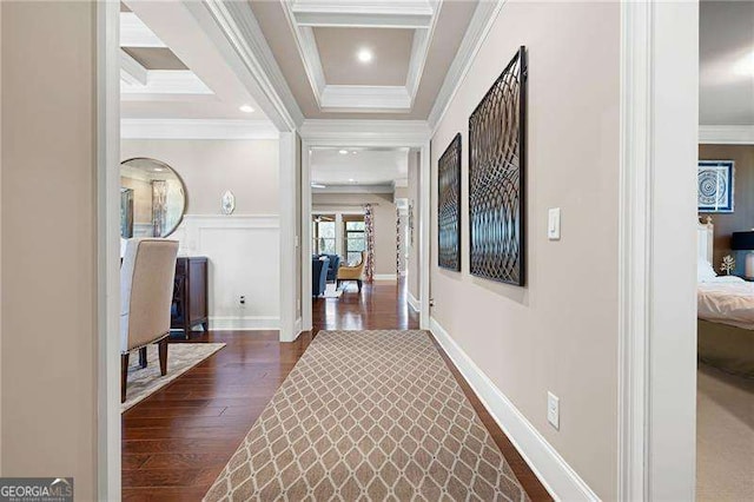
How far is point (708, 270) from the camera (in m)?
3.774
